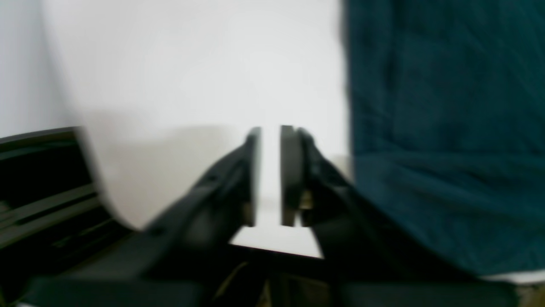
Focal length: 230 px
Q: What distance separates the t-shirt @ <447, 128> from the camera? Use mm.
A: roughly 133 millimeters
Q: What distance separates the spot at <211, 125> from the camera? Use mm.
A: roughly 208 millimeters
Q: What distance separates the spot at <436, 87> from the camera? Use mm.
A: roughly 130 millimeters
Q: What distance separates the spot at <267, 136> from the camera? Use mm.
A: roughly 185 millimeters
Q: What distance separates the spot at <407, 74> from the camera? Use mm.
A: roughly 133 millimeters
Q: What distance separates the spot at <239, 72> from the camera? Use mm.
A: roughly 183 millimeters
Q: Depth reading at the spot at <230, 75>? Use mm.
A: roughly 187 millimeters
